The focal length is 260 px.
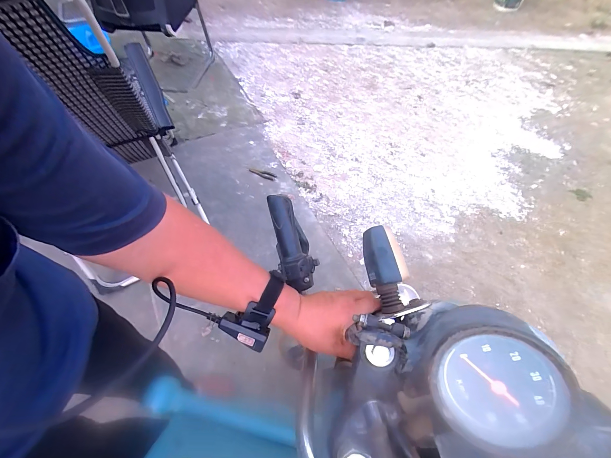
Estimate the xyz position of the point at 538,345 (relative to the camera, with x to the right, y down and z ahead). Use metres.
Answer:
(0.157, 0.079, 0.176)

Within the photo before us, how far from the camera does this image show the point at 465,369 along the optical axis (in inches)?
7.99

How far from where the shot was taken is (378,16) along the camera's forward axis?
206.7cm

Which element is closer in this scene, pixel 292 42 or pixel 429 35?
pixel 429 35

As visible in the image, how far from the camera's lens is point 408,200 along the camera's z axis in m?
1.42

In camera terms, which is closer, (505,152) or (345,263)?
(345,263)

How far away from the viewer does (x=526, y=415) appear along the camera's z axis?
185 millimetres

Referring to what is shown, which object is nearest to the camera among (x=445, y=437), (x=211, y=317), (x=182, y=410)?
(x=445, y=437)

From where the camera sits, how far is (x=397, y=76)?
6.326 feet

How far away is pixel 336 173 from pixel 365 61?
115.9 centimetres

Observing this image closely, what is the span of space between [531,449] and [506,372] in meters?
0.05

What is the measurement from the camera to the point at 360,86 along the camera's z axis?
195.3 cm

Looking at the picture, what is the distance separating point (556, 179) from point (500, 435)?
6.026 ft

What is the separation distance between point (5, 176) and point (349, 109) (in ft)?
6.34

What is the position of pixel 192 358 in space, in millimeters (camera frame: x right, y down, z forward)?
(-430, 493, 1009)

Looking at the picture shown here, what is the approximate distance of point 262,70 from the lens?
2250 millimetres

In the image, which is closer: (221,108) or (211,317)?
(211,317)

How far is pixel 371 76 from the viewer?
6.498 feet

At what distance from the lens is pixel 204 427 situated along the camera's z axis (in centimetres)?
41.8

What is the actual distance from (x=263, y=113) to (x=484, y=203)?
149.0 centimetres

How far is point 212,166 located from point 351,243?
944 millimetres

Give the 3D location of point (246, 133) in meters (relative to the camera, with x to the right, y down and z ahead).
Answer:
(-0.384, -0.620, 1.729)

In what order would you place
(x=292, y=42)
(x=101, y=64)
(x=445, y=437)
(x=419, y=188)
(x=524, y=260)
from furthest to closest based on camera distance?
1. (x=292, y=42)
2. (x=419, y=188)
3. (x=524, y=260)
4. (x=101, y=64)
5. (x=445, y=437)
